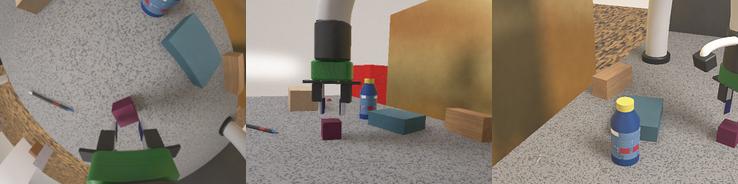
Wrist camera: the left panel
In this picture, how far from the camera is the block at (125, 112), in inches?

6.5 in

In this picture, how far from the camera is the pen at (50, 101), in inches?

7.3 in

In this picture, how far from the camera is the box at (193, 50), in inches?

5.2 in

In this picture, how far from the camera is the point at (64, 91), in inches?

7.3 in

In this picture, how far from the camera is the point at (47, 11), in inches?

5.0 in

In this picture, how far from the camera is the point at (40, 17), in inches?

5.0 in

